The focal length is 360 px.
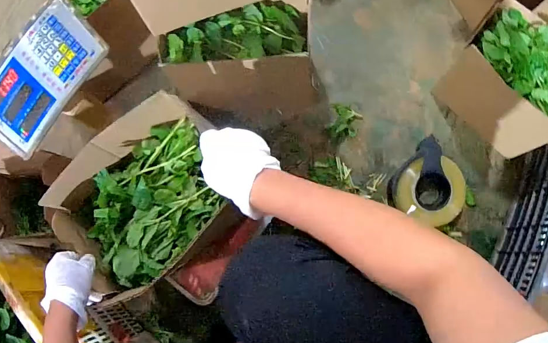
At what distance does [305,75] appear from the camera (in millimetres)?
783

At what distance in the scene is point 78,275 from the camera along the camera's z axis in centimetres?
36.7

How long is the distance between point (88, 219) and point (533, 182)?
2.873 ft

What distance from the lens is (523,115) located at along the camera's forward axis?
572 millimetres

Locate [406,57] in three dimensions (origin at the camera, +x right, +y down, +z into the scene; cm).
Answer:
(30.6, -27.0, 77.0)

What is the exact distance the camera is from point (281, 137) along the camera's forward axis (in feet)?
2.553

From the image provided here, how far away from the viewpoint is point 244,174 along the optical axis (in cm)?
36.6

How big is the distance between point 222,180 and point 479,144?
62.1 cm

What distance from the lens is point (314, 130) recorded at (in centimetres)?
76.5

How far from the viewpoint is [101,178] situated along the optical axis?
450mm

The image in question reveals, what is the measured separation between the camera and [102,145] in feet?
1.495

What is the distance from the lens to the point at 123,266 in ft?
1.505

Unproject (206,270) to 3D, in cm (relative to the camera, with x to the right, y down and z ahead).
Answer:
(-12.7, 17.7, 62.4)

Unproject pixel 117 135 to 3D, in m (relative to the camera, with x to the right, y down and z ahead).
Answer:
(-0.217, -0.044, 0.455)
